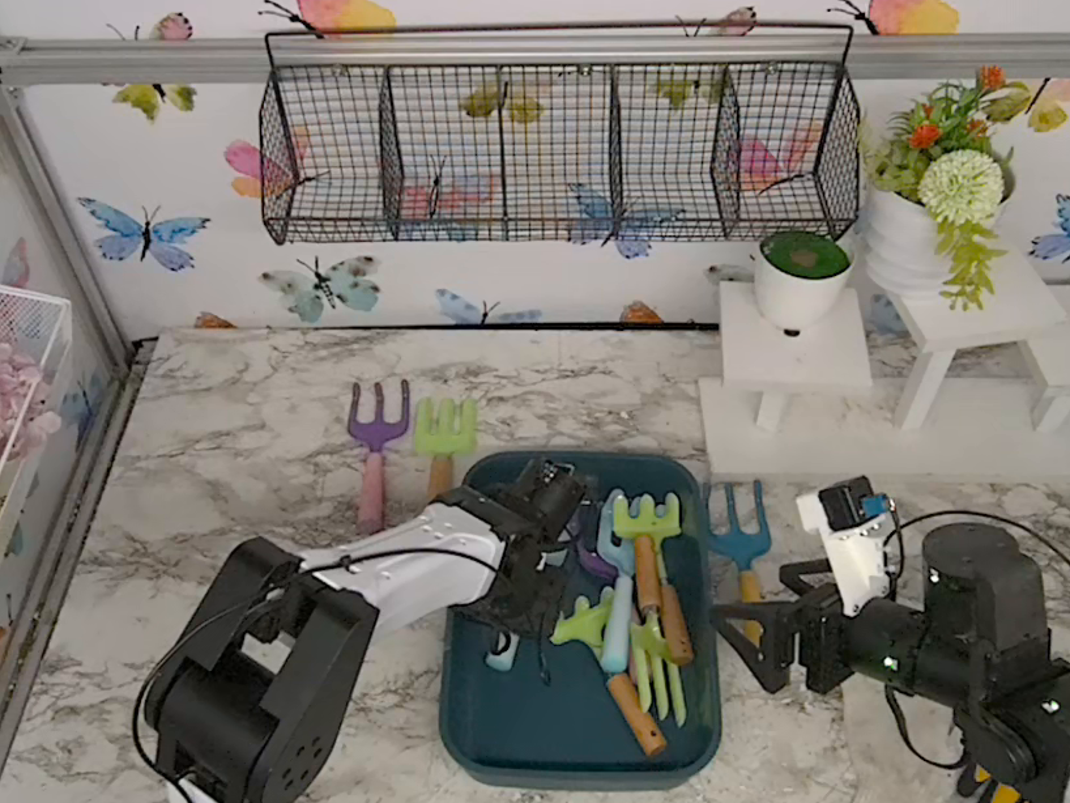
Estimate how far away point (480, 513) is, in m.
0.73
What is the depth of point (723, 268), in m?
1.22
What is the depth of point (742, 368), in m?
1.00
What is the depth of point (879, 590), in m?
0.71
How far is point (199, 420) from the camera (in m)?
1.17
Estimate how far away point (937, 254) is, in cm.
84.7
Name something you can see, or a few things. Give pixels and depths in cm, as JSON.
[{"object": "teal fork yellow handle", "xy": [750, 546], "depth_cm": 105.5}, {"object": "white tiered display stand", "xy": [1004, 386], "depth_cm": 119.5}, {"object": "small white pot", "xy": [798, 279], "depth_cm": 95.7}, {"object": "green rake wooden handle", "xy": [640, 519], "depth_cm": 104.6}, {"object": "white pot with flowers", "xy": [938, 202], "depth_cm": 83.2}]
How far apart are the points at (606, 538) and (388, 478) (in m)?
0.26
